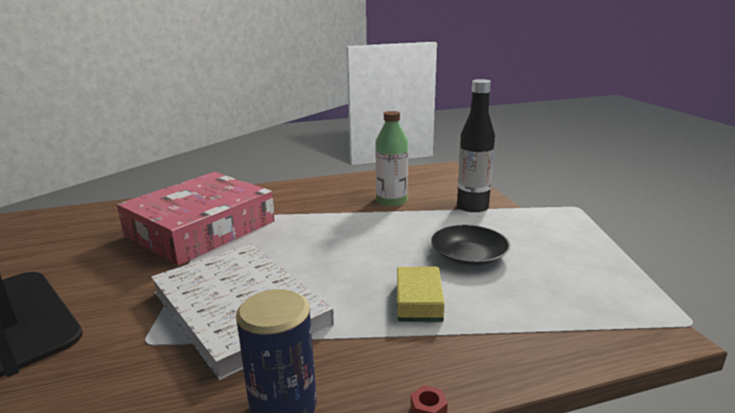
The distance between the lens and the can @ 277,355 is 44.6cm.
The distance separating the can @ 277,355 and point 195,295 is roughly 25.1cm.
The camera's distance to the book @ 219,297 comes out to 64.9cm.
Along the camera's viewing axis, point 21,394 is 53.9cm out.
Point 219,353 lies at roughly 55.1cm from the camera.
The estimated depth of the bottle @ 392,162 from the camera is 93.2cm.
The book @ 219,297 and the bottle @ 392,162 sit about 41.5cm from each other.
